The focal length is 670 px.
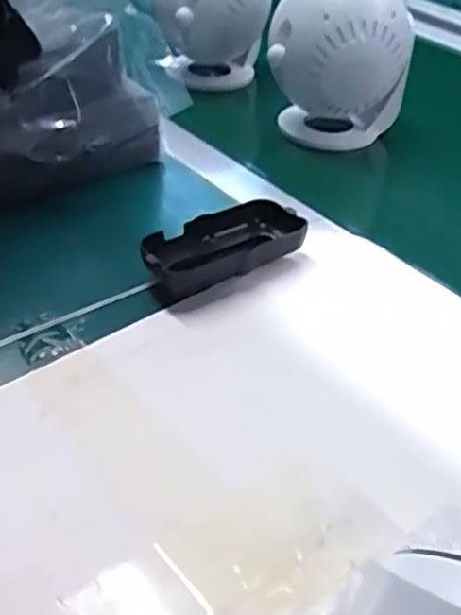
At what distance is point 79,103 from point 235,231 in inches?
5.81

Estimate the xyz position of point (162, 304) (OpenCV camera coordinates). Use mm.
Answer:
(-43, -1, 427)

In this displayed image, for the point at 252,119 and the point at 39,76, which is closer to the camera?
the point at 39,76

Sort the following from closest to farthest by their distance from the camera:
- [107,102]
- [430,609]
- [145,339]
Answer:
1. [430,609]
2. [145,339]
3. [107,102]

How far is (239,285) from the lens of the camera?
0.444 meters

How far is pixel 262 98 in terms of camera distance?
786 mm

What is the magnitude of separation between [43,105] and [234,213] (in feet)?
0.500

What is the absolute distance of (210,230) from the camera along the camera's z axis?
1.515 ft

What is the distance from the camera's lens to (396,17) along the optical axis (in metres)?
0.573

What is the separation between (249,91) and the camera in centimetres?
76.3

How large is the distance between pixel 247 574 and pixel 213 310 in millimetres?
183

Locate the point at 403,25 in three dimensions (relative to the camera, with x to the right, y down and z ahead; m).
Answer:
(0.139, -0.224, 0.582)

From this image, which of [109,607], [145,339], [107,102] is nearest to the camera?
[109,607]

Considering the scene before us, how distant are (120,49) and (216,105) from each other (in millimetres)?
236

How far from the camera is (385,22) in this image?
56.6 cm

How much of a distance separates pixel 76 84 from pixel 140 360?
22.3 centimetres

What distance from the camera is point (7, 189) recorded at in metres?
0.498

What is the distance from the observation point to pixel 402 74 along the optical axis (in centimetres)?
60.8

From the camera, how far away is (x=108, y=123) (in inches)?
20.92

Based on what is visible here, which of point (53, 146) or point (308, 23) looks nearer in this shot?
point (53, 146)

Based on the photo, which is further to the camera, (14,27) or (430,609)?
(14,27)

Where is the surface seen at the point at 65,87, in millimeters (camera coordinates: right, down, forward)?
(-114, -149, 489)

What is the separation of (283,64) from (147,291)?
262mm
